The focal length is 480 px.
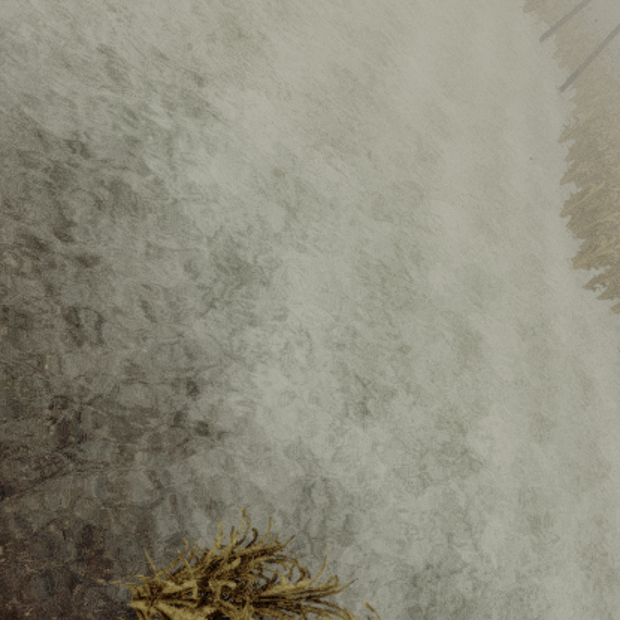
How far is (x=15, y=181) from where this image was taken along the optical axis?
5.35 metres

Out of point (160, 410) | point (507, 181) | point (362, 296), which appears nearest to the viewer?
point (160, 410)

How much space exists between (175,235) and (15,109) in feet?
7.00

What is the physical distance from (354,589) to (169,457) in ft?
9.30

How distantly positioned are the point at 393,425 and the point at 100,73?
6.43 meters

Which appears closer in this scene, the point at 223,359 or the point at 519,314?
the point at 223,359

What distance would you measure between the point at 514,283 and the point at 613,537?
249 inches

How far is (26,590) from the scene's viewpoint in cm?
369

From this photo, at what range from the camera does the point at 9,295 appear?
475cm

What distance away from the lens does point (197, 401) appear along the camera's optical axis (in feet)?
17.9

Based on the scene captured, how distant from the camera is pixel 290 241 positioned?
7.75 metres

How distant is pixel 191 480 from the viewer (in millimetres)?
4962

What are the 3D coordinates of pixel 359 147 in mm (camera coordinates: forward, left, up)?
(10451, -1044, 3339)

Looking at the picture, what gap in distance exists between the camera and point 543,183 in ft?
56.1

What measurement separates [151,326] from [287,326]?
79.0 inches

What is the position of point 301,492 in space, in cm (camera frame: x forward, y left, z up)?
(572, 11, -228)

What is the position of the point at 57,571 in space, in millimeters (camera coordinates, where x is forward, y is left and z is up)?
(3873, 2143, -2228)

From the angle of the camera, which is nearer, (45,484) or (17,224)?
(45,484)

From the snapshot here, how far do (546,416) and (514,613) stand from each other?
182 inches

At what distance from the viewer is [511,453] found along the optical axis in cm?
898

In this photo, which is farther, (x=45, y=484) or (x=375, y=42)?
(x=375, y=42)

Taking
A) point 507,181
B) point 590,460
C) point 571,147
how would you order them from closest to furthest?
1. point 590,460
2. point 507,181
3. point 571,147

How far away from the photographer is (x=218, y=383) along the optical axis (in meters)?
5.73
